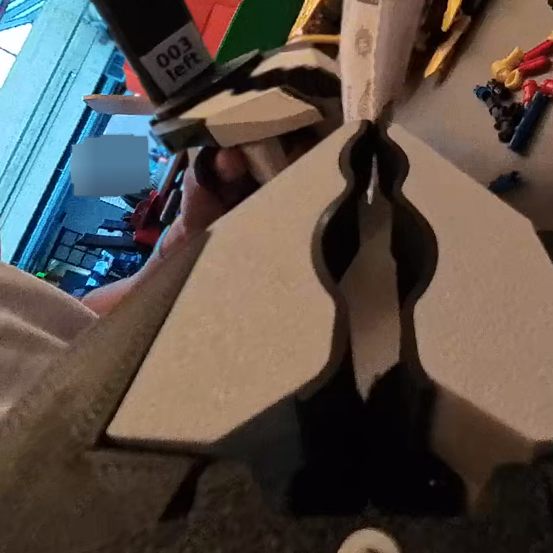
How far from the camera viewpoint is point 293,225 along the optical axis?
0.10 meters

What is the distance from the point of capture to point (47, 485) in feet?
0.23

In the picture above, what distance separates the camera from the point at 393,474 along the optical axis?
0.638ft

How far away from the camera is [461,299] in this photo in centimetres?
8.0

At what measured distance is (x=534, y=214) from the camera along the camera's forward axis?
0.17m

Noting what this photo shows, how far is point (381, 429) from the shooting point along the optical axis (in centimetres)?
21.1
